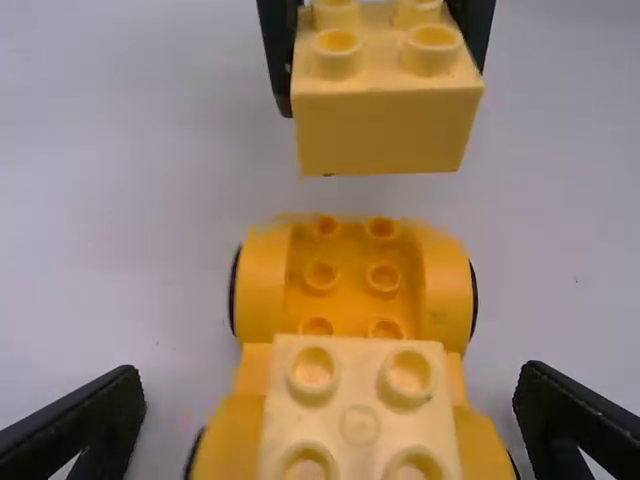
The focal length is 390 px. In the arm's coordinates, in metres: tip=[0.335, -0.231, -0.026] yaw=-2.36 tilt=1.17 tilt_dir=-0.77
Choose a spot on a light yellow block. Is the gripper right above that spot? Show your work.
Light yellow block: at (364, 404)
Where the gripper would land: (330, 385)
Offset right in the picture ≈ 0.007 m
Offset up in the picture ≈ -0.014 m
Picture right, in the arm's axes = (cos(yaw), sin(yaw)) = (cos(-2.36), sin(-2.36)) = (-0.710, -0.704)
Picture up, in the arm's axes = (-sin(yaw), cos(yaw)) = (0.704, -0.710)
Move = offset right × picture right + offset up × picture up = 0.007 × (-0.710, -0.704) + (-0.014) × (0.704, -0.710) = (-0.015, 0.005) m
New position = tip + move = (0.335, -0.231) + (-0.015, 0.005) = (0.320, -0.226) m
Length of the move = √((-0.015)² + 0.005²) = 0.016 m
Lined up (within 0.02 m)? 0.016 < 0.02, so yes
